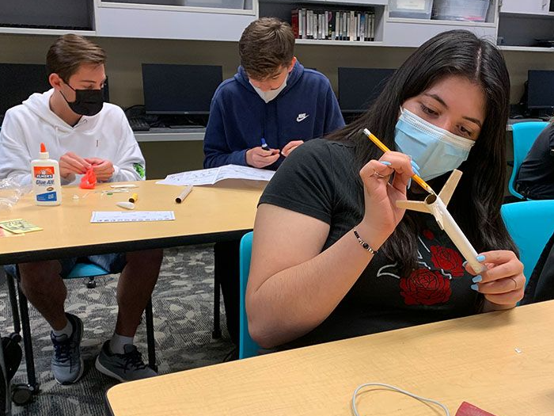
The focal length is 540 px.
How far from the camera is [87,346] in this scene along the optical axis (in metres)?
2.33

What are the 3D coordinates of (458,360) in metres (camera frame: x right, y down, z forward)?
(0.28, 0.24, 0.83)

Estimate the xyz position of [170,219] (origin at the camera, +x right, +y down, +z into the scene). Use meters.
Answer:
(-0.33, 0.03, 1.69)

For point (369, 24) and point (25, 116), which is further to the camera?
point (369, 24)

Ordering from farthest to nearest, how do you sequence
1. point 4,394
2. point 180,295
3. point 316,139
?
point 180,295, point 4,394, point 316,139

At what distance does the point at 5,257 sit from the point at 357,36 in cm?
321

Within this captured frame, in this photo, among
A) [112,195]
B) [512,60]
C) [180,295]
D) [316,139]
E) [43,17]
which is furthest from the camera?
[512,60]

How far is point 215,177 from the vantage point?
2069 millimetres

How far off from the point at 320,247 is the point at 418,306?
0.24m

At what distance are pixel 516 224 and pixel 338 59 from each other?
3.16 m

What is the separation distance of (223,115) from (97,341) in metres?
1.13

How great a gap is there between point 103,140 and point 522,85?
4.05 meters

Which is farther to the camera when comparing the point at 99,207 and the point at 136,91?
the point at 136,91

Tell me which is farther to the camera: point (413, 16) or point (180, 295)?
point (413, 16)

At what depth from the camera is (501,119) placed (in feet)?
3.56

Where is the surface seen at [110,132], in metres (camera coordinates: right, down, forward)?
(-0.71, -0.32, 2.30)

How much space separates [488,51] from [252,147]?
1385 mm

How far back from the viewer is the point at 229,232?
1.58 meters

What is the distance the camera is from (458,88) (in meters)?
1.03

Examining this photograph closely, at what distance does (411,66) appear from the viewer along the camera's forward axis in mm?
1076

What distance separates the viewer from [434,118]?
1.06m

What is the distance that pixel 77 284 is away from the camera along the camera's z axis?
3.02 meters

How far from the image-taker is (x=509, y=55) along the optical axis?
15.7 feet
